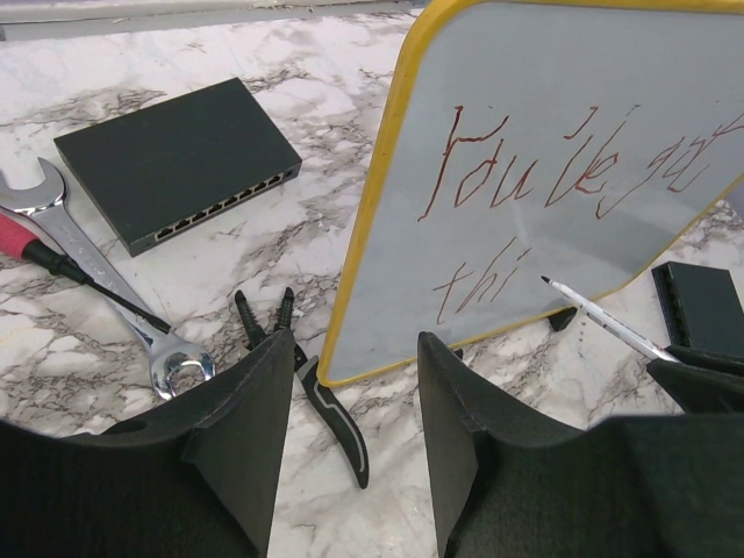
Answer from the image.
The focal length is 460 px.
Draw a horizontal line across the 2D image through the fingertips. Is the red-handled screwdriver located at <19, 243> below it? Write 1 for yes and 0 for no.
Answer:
0
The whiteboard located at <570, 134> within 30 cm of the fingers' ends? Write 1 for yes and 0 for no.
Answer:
1
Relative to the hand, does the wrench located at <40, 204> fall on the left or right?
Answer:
left
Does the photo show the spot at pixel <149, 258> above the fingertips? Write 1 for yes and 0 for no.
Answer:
1
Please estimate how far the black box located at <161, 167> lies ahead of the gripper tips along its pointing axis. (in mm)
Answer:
~215 mm
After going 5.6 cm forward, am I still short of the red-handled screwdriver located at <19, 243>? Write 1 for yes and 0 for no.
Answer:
1
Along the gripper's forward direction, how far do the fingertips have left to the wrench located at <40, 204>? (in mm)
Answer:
~175 mm
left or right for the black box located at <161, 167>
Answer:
left
